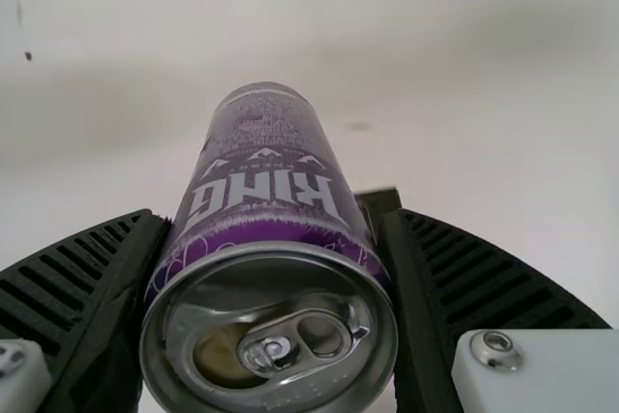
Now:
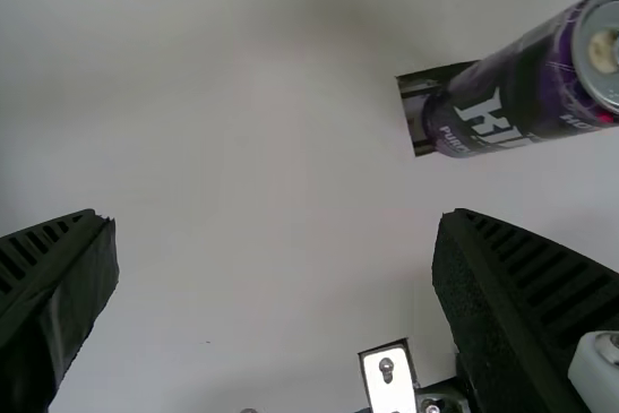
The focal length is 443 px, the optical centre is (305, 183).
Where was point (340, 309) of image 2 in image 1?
out of view
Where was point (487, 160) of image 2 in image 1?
hidden
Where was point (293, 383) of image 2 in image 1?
out of view
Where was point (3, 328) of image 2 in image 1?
on the gripper
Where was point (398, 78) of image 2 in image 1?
hidden
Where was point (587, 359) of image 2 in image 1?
on the gripper
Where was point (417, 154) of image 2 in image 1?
hidden
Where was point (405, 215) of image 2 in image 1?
hidden
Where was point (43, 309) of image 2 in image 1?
on the gripper
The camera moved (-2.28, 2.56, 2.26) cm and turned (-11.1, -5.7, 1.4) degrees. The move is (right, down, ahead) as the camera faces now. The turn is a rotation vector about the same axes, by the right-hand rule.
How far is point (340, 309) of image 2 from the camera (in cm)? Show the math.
Same point in image 1: out of view, so can't triangulate
Depth by eye: about 31.3 cm
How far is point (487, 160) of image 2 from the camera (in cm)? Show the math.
Same point in image 1: hidden, so can't triangulate
Depth by eye: about 33.3 cm
